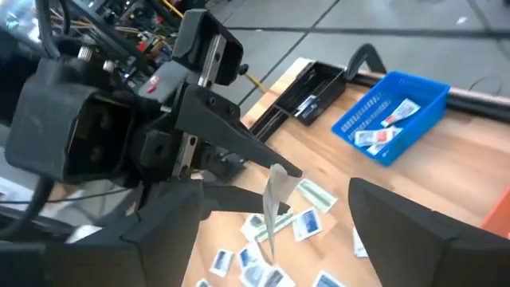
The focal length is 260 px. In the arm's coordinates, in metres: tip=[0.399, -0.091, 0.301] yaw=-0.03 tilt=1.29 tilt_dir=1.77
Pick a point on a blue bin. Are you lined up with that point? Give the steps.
Blue bin: pixel (395, 119)
Spot straight below the gripper: below the picture
Gap right in the picture ≈ 0.078 m
Gap up in the picture ≈ 0.301 m
Picture right, in the arm's axes = (cos(yaw), sin(yaw)) = (cos(-0.03), sin(-0.03)) = (1.000, -0.030)
Picture up, in the arm's axes = (-sin(yaw), cos(yaw)) = (0.030, 1.000)
Move = gap right * picture right + gap up * picture up = 0.078 * (1.000, -0.030) + 0.301 * (0.030, 1.000) = (0.087, 0.299) m
New position = tip + move = (0.399, -0.091) + (0.087, 0.299) = (0.486, 0.208) m
Length of the move = sqrt(0.087^2 + 0.299^2) = 0.311 m
Lined up (within 0.02 m)? 0.311 >= 0.02, so no
